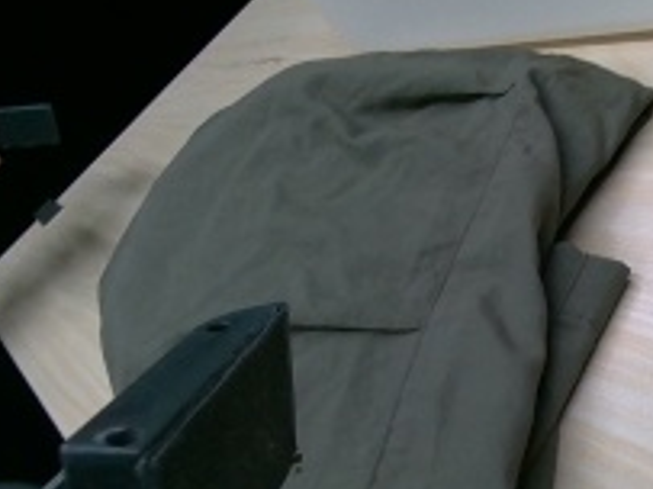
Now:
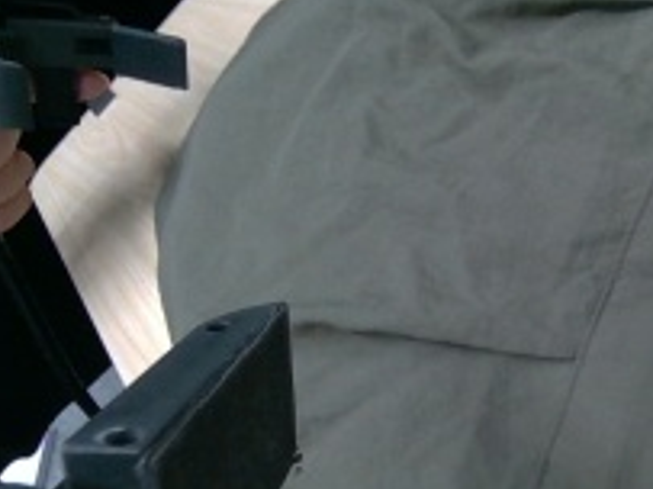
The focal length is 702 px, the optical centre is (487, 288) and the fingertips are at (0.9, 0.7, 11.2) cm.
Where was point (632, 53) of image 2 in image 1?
[467, 128]
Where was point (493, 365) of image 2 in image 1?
[363, 340]
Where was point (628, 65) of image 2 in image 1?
[464, 136]
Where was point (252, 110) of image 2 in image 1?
[188, 190]
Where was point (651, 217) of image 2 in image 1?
[473, 230]
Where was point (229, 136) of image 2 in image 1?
[169, 211]
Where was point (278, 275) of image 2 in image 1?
[204, 304]
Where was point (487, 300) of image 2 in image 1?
[359, 297]
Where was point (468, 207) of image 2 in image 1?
[348, 237]
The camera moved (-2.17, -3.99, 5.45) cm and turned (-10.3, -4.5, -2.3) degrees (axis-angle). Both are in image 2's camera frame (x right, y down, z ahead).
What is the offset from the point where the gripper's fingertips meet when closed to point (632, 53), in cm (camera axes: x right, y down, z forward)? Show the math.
In image 1: (467, 128)
Lens distortion: small
Corrected for the turn = (467, 128) rotated by (10.3, 4.5, 2.3) degrees = (532, -12)
Shift in x = 532 - 632 = -100 px
Pixels from centre = 532 - 487 = 45 px
Depth = (focal length * move right - pixels from centre * move ahead) / shift = (702 * (-2.17) - 45 * 5.45) / (-100) = (-1523.34 - 245.25) / (-100) = -1768.59 / (-100) = 17.7 cm
Right of the camera = (x - centre x) * depth / focal length = (632 - 487) * 17.7 / 702 = 3.7 cm
Down from the camera = (y - centre y) * depth / focal length = (53 - 288) * 17.7 / 702 = -5.9 cm
From the fingertips = (right, down, depth) - fingertips = (3.7, -5.9, 17.7) - (0.9, 0.7, 11.2) = (2.8, -6.6, 6.5) cm
Between the fingers? no
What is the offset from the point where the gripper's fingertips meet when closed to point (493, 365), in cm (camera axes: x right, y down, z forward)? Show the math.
In image 1: (363, 340)
Lens distortion: small
Corrected for the turn = (363, 340) rotated by (10.3, 4.5, 2.3) degrees = (420, 210)
Shift in y = 210 - 365 = -155 px
Pixels from centre = 210 - 288 = -78 px
Depth = (focal length * move down - pixels from centre * move ahead) / shift = (702 * (-3.99) - (-78) * 5.45) / (-155) = (-2800.98 - (-425.1)) / (-155) = -2375.88 / (-155) = 15.3 cm
Right of the camera = (x - centre x) * depth / focal length = (493 - 487) * 15.3 / 702 = 0.1 cm
Down from the camera = (y - centre y) * depth / focal length = (365 - 288) * 15.3 / 702 = 1.7 cm
From the fingertips = (right, down, depth) - fingertips = (0.1, 1.7, 15.3) - (0.9, 0.7, 11.2) = (-0.8, 1.0, 4.1) cm
Between the fingers? no
